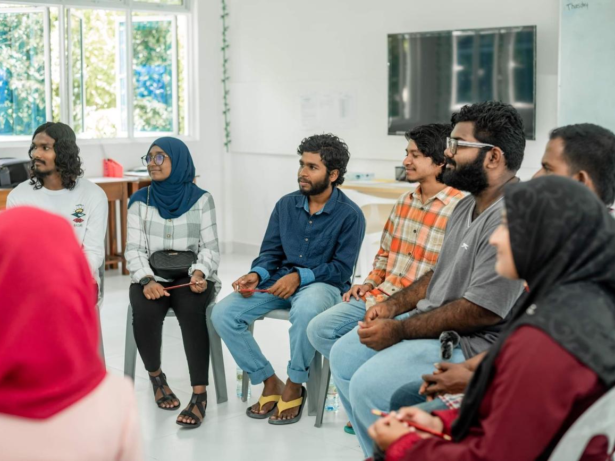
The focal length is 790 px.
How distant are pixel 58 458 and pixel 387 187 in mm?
4607

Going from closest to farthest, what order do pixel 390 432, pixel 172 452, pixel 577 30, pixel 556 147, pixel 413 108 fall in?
pixel 390 432
pixel 556 147
pixel 172 452
pixel 577 30
pixel 413 108

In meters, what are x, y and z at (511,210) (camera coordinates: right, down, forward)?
(0.41, -0.04, 1.57)

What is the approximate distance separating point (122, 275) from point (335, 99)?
93.0 inches

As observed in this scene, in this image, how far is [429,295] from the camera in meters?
2.77

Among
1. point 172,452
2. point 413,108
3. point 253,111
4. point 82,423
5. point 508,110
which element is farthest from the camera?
point 253,111

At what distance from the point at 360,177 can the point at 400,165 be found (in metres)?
0.33

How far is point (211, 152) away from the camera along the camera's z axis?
7.77 metres

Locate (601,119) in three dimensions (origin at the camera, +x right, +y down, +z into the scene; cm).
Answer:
(191, -73, 511)

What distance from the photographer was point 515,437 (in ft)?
4.77

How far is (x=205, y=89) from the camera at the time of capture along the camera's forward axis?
7.69 m

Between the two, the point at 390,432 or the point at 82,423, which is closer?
the point at 82,423

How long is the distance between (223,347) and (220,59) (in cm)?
390

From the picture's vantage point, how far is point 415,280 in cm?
300

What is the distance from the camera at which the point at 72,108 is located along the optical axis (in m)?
6.96

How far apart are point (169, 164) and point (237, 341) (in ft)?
3.01

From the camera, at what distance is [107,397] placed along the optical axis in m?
1.42

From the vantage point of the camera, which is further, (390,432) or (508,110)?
(508,110)

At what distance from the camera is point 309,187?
3617mm

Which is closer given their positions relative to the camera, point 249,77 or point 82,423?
point 82,423

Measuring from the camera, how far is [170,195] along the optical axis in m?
3.74

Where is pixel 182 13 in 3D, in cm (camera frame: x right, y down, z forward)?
(-120, -209, 757)

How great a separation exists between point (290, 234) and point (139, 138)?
4102 millimetres
